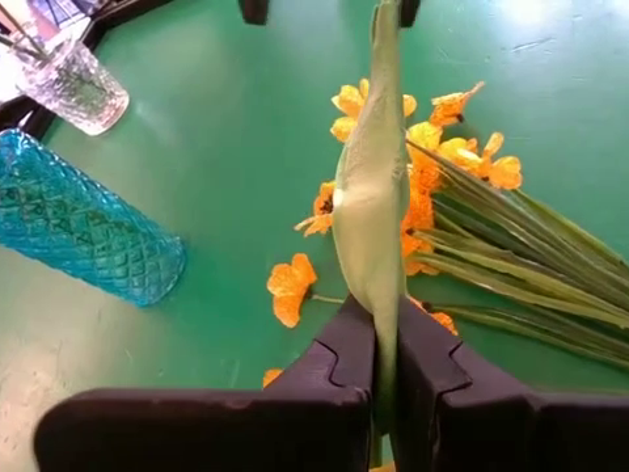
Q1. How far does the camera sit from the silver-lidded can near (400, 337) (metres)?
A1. no silver-lidded can visible

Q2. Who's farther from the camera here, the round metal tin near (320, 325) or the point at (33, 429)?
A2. round metal tin not visible

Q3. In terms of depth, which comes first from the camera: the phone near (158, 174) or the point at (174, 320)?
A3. not visible

